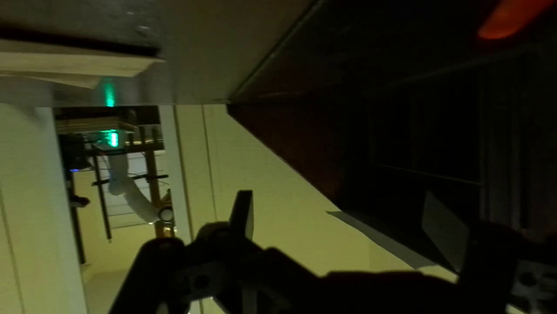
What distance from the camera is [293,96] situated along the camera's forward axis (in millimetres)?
628

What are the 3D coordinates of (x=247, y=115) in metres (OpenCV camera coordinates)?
(-0.070, -0.089, 0.658)

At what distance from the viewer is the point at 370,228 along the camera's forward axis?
22.28 inches

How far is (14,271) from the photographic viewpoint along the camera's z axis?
3.111 feet

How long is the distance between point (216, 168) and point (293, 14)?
990 mm

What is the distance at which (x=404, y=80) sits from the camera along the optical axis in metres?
0.452

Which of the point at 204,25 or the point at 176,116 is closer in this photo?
the point at 204,25

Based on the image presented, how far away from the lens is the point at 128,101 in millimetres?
491

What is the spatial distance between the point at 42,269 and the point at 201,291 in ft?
3.726

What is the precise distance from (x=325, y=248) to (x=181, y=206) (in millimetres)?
558

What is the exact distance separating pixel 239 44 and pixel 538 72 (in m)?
0.267

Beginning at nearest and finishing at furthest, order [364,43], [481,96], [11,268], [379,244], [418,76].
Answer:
1. [364,43]
2. [481,96]
3. [418,76]
4. [379,244]
5. [11,268]

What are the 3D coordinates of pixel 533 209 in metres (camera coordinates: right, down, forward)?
(0.240, 0.048, 0.304)

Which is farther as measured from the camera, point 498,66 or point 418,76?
point 418,76

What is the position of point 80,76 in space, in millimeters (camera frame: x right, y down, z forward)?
(-166, -68, 265)

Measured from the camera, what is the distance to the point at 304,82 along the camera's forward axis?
427mm

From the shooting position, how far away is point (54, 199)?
94.2 cm

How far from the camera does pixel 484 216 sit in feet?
1.174

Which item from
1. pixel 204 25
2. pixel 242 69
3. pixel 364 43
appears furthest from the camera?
pixel 242 69

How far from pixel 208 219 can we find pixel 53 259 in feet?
1.547

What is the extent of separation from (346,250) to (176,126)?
78.4cm

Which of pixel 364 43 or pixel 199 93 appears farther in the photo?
pixel 199 93

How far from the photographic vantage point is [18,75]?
0.247 meters
